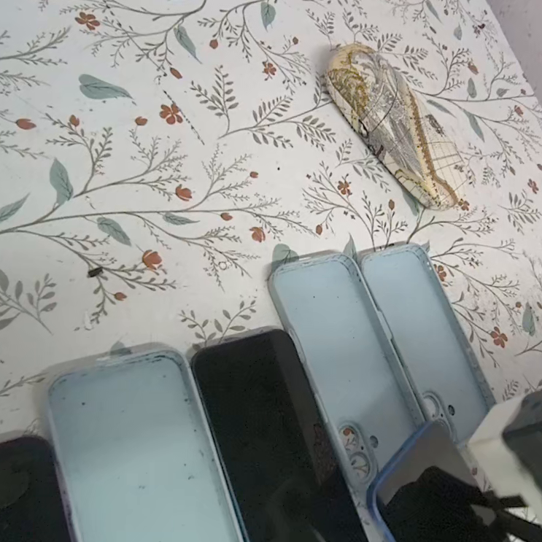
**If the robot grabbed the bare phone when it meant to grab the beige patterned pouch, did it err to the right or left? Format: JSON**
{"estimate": "left"}

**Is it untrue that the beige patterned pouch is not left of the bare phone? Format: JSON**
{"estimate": "no"}

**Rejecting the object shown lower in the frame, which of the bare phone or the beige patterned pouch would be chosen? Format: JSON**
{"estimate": "the beige patterned pouch"}

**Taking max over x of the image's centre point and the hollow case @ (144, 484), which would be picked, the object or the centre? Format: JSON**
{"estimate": "the centre"}

